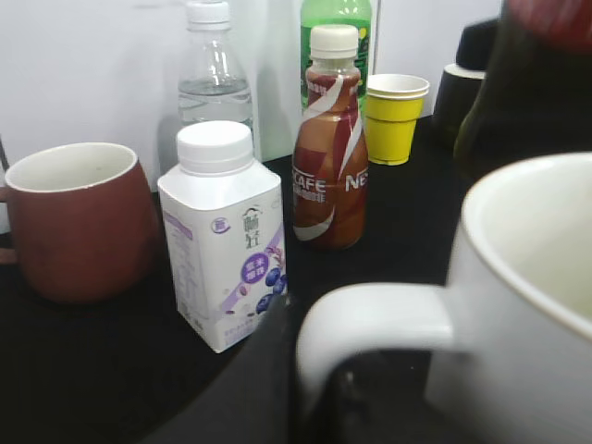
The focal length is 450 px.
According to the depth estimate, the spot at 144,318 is 28 centimetres from the camera.
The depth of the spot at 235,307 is 25 centimetres.
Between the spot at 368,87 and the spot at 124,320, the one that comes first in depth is the spot at 124,320.
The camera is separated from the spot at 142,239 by 30 centimetres.
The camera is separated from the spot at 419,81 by 51 centimetres.
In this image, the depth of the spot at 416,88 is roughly 51 centimetres.
